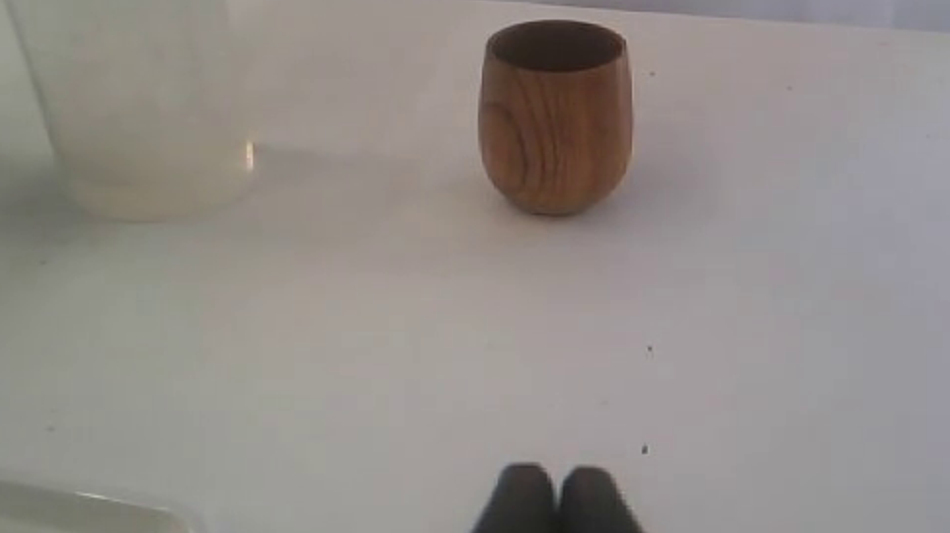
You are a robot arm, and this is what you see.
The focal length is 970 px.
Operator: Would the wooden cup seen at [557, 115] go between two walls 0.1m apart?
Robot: yes
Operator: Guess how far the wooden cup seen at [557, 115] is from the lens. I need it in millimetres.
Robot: 469mm
